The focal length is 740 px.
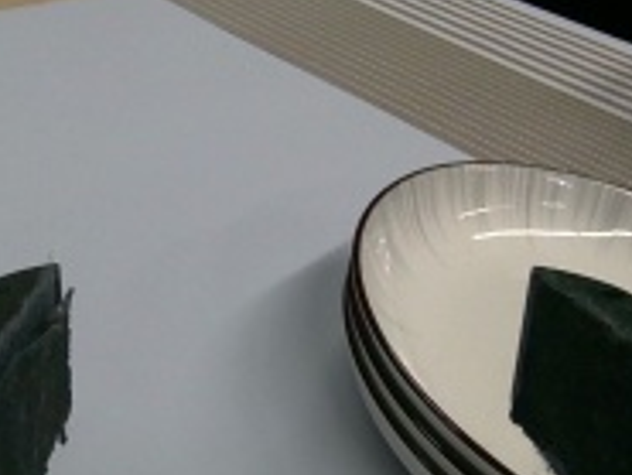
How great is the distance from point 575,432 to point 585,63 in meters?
0.542

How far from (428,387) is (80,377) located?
0.111m

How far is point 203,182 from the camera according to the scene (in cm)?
33.5

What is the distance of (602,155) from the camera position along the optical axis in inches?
18.05

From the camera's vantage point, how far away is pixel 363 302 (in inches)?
8.50

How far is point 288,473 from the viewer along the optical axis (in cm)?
22.2

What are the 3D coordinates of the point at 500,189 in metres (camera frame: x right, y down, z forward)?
(0.072, -0.019, 0.307)

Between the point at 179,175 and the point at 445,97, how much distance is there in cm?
20.8

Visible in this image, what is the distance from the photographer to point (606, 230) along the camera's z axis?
31.2 cm

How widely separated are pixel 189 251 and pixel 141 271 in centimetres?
2.4

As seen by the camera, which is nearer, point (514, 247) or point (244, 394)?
point (244, 394)

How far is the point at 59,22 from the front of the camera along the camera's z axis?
439mm

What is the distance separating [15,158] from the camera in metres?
0.314

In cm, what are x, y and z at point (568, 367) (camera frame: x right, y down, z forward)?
(3.1, 1.6, 9.5)

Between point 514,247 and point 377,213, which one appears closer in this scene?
point 377,213

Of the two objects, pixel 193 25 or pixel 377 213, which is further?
pixel 193 25

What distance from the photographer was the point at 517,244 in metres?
0.307

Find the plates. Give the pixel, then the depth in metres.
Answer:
(582, 237), 0.312 metres
